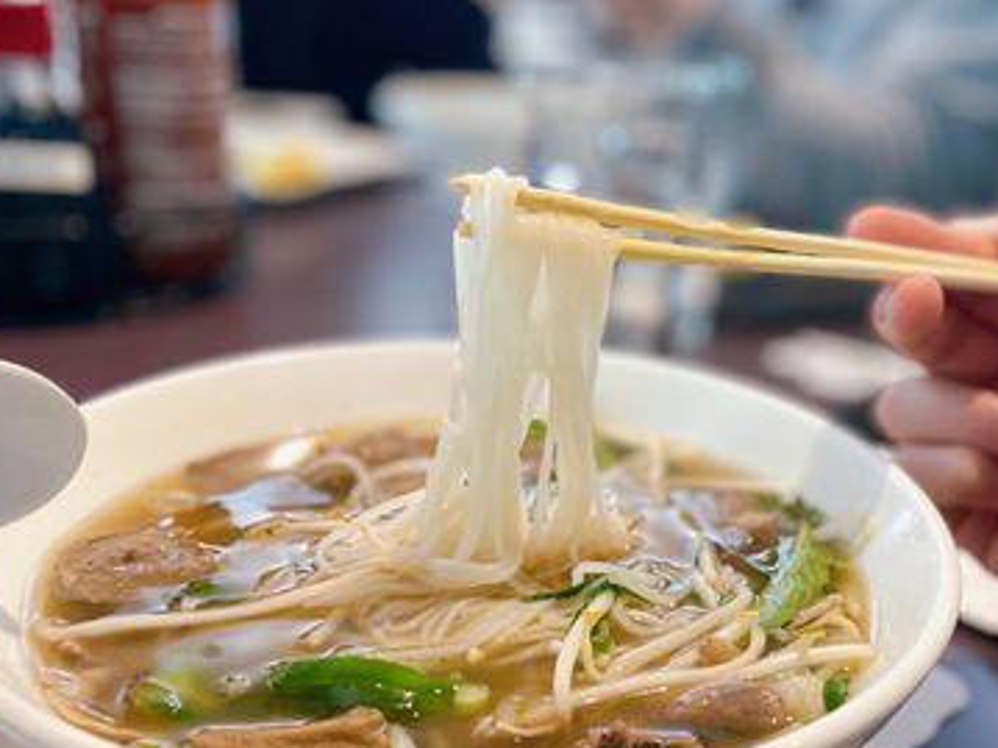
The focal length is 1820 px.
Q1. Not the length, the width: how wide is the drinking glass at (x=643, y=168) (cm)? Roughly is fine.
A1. 9 cm

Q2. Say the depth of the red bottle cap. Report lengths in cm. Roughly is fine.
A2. 64 cm

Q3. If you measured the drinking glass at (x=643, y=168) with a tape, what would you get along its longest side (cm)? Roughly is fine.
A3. 13 cm

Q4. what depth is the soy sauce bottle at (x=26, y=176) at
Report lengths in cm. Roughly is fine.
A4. 69 cm

